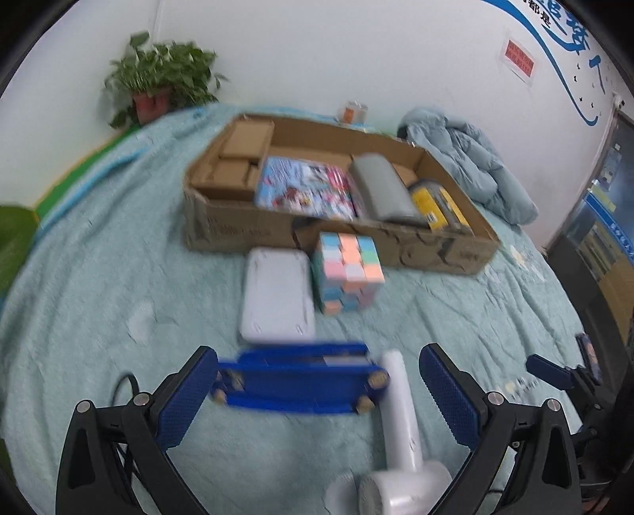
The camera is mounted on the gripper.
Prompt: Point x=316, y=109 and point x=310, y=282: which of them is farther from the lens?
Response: Between point x=316, y=109 and point x=310, y=282, the greater distance from the camera belongs to point x=316, y=109.

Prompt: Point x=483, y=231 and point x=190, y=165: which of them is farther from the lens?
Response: Between point x=483, y=231 and point x=190, y=165, the greater distance from the camera belongs to point x=483, y=231.

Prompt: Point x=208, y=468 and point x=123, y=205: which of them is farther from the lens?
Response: Between point x=208, y=468 and point x=123, y=205, the greater distance from the camera belongs to point x=123, y=205.

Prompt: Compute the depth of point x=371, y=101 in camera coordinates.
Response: The camera sees point x=371, y=101 at a depth of 835 mm.

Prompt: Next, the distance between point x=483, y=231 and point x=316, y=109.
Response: Point x=483, y=231 and point x=316, y=109 sit about 854 mm from each other.

